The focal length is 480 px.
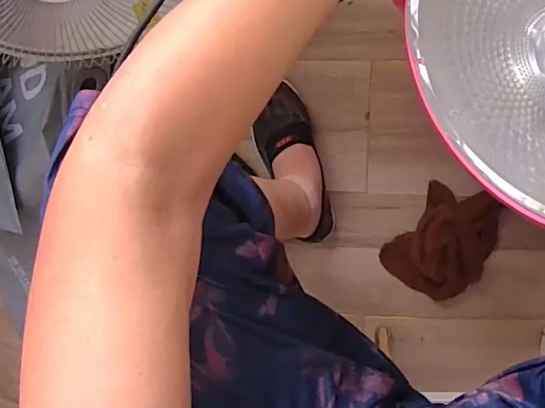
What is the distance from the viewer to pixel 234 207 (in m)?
0.34

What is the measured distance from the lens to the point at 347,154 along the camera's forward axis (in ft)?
2.31

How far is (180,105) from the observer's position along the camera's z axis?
0.632 feet

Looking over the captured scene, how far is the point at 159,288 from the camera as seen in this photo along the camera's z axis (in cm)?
17.8

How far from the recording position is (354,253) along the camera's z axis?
72.4cm

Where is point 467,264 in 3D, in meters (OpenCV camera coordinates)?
(0.275, 0.088, 0.638)

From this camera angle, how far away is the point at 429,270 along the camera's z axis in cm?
64.8

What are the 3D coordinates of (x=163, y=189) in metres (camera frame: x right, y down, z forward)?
(-0.046, -0.006, 0.195)

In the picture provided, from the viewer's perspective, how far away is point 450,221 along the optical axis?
2.047 ft

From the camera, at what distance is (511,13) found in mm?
377

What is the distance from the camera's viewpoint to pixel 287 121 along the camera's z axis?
0.67m
